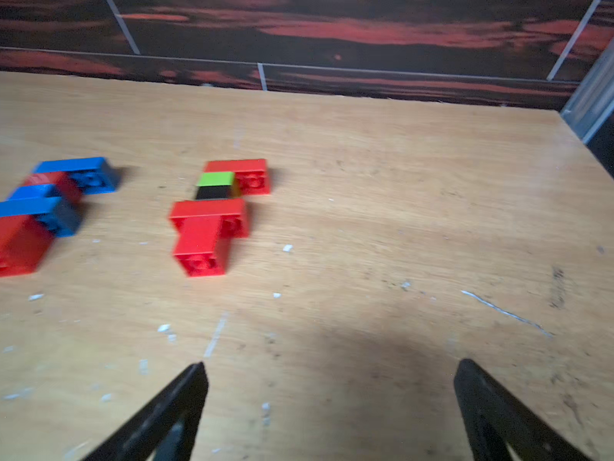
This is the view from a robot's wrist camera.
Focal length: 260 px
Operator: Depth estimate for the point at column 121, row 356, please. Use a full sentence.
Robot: The distance from the camera to the point at column 121, row 356 is 7.7 inches.
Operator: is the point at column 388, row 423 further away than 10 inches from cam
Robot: no
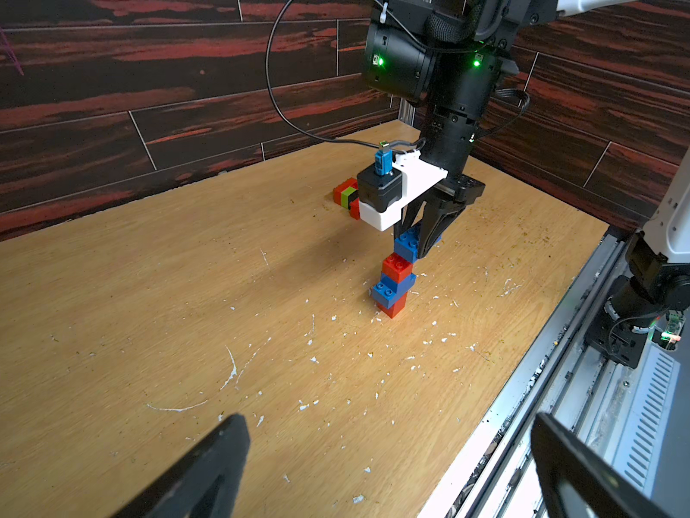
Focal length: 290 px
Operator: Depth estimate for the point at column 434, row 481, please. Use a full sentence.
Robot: The distance from the camera to the point at column 434, row 481 is 11.9 inches.
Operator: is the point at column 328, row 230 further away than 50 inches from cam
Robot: no
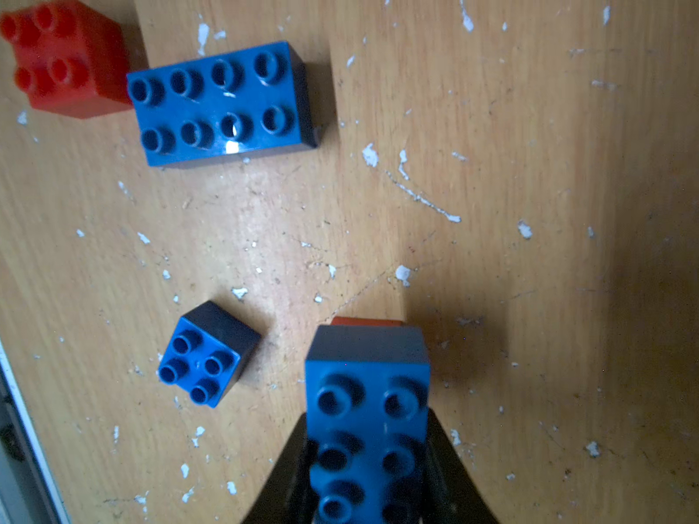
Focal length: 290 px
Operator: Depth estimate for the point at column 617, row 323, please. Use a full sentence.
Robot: The distance from the camera to the point at column 617, row 323 is 4.7 inches.
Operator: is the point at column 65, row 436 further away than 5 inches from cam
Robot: yes
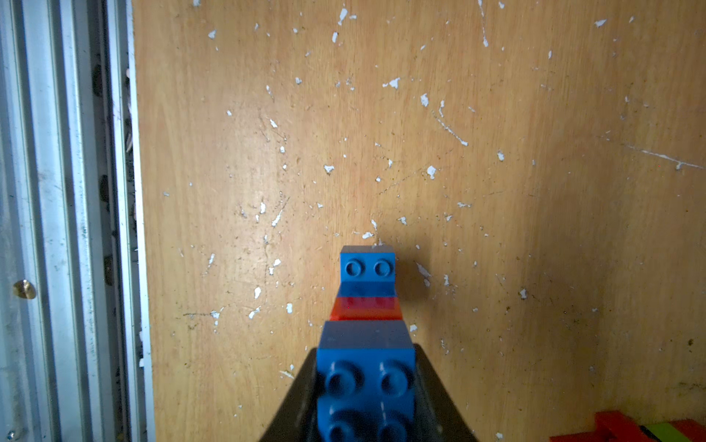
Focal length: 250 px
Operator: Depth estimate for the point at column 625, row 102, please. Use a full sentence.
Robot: The distance from the camera to the point at column 625, row 102 is 7.0 inches.
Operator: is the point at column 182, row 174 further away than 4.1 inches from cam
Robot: yes
